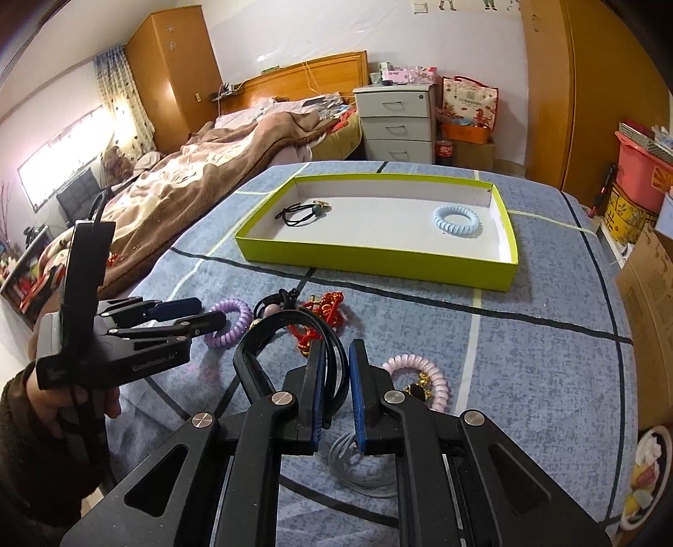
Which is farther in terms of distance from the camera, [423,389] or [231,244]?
[231,244]

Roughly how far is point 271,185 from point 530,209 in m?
0.41

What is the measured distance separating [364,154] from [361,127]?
17.8 cm

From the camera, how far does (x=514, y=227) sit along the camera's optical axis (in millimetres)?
245

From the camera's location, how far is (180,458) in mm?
50

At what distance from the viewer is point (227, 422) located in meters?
0.07

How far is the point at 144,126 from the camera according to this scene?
5.684 feet

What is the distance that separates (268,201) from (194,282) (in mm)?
138

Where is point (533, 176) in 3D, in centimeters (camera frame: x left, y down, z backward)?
(-115.1, -61.7, -107.9)

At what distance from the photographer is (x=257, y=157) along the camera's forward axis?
2.476 feet

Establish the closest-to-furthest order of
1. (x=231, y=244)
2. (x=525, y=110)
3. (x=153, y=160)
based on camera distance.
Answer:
(x=231, y=244), (x=525, y=110), (x=153, y=160)

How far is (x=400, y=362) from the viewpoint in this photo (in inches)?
6.48

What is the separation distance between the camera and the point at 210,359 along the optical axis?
198mm

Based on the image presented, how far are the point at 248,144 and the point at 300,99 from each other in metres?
0.99

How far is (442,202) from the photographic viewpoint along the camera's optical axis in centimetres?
29.8

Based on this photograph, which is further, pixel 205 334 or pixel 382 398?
pixel 205 334

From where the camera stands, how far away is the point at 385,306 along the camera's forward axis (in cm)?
20.7

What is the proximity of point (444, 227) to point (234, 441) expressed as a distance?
26.4 centimetres

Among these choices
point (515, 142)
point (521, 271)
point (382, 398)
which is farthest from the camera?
point (515, 142)

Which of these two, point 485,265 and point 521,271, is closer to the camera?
point 485,265

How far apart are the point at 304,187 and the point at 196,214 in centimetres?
40.8

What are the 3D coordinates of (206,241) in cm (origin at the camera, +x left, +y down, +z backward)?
(18.5, -6.0, -33.9)

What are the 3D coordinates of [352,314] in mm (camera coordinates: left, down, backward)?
(-14, 26, -207)
